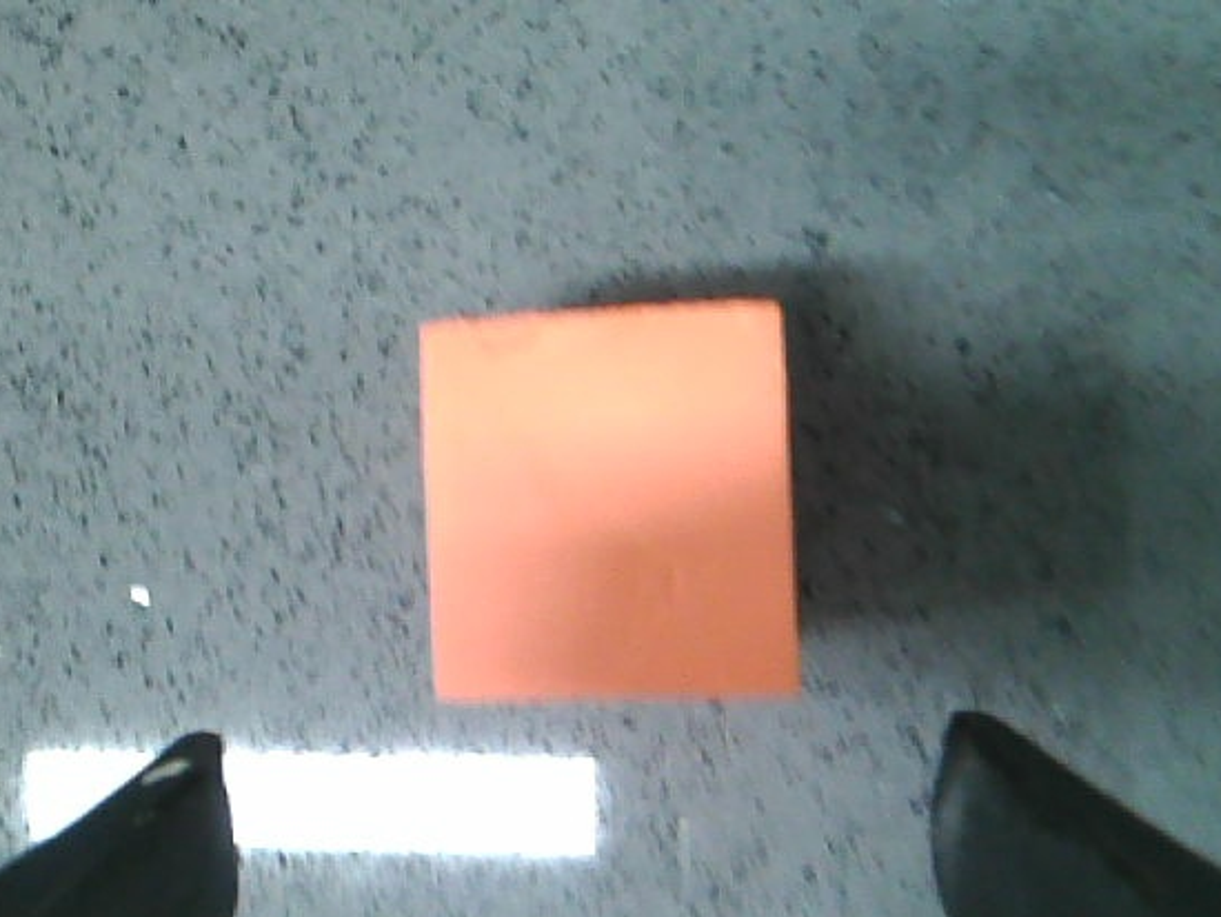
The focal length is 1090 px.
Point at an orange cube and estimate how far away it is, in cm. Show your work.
Pixel: (611, 542)
Opposite edges: (600, 310), (617, 696)
Size in the image = √((617 − 600)² + (696 − 310)²) = 386 px
Physical size ≈ 6.3 cm
Depth = focal length × physical size / size in the image = 1090 × 6.3 / 386 = 17.8 cm
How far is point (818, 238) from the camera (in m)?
0.233
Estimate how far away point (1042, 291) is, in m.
0.228
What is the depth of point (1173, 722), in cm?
22.4
